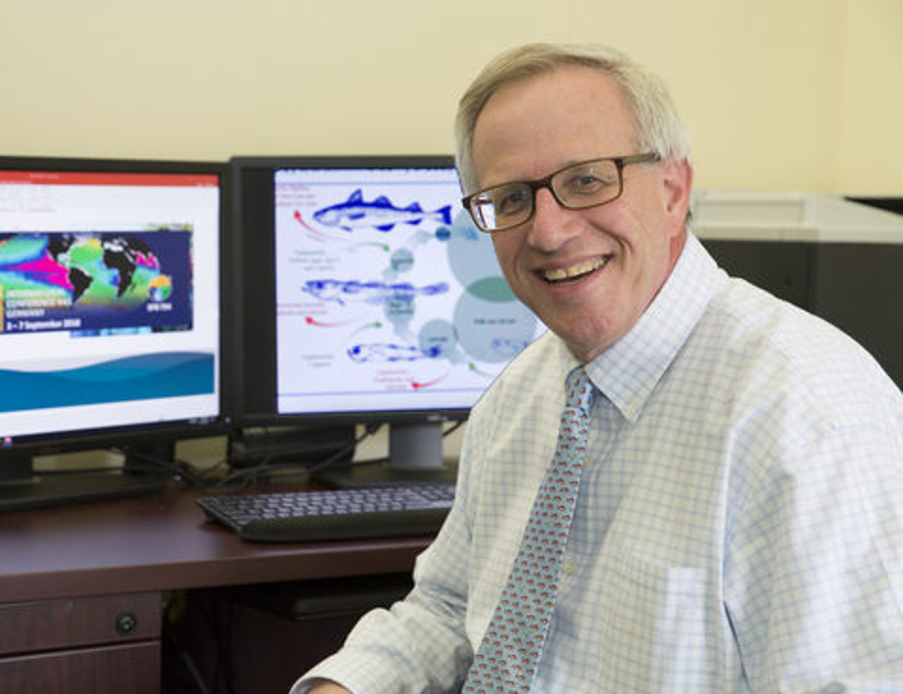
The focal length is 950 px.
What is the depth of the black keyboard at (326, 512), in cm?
136.8
